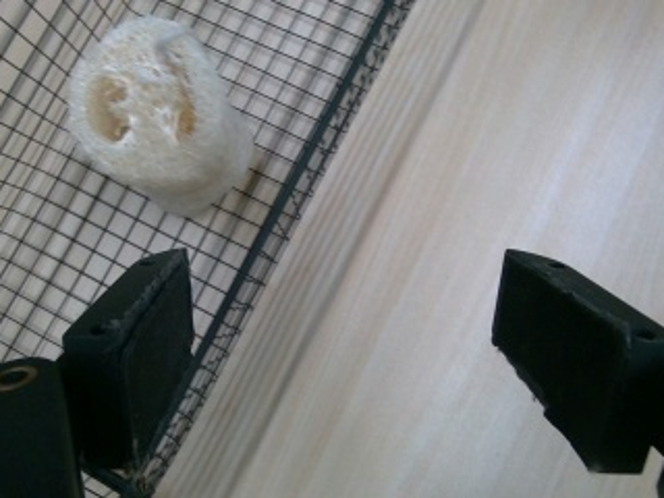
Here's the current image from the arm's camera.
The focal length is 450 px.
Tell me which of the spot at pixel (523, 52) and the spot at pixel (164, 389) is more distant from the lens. Between the spot at pixel (523, 52) and the spot at pixel (164, 389), the one lying at greater depth is the spot at pixel (523, 52).
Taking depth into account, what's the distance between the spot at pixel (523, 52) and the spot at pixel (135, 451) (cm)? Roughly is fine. As the crow flies, the spot at pixel (523, 52) to the spot at pixel (135, 451) is 26 cm.
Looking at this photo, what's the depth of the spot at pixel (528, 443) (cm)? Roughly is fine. The z-distance from the camera to the spot at pixel (528, 443) is 23 cm.
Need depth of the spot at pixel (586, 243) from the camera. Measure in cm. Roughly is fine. Looking through the camera, the spot at pixel (586, 243) is about 24 cm away.
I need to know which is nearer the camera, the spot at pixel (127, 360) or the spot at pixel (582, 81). Between the spot at pixel (127, 360) and the spot at pixel (582, 81), the one closer to the camera is the spot at pixel (127, 360).
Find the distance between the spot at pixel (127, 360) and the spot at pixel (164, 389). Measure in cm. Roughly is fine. From the spot at pixel (127, 360) to the spot at pixel (164, 389) it is 2 cm.
